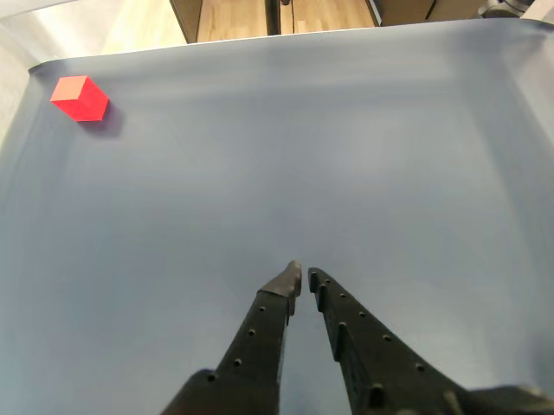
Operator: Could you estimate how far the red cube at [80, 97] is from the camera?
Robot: about 19.7 centimeters
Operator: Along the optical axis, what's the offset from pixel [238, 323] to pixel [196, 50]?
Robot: about 7.7 centimeters
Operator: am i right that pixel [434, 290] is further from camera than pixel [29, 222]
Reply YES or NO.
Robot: NO
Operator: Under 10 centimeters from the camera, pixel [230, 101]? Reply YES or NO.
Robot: NO
